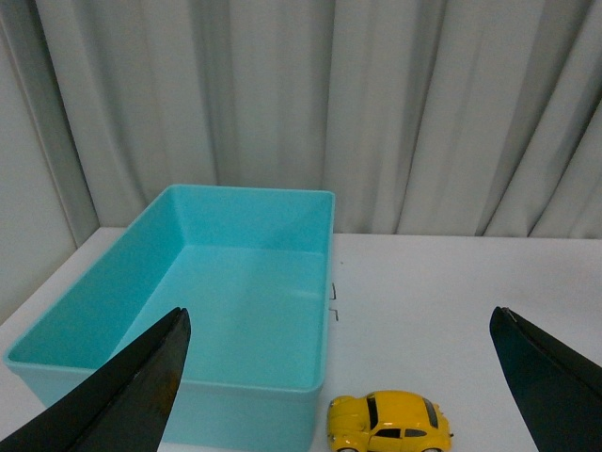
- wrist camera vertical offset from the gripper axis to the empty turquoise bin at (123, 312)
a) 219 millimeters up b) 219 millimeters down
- b) 219 millimeters down
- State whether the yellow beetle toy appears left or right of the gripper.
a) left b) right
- b) right
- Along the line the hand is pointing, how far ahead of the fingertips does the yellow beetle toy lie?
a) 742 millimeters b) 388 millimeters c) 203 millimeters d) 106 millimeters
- d) 106 millimeters
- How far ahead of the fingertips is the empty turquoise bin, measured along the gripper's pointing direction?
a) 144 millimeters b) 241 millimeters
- b) 241 millimeters
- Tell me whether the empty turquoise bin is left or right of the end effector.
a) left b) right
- a) left
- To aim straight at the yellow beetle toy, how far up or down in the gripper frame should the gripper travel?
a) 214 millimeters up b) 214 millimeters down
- b) 214 millimeters down
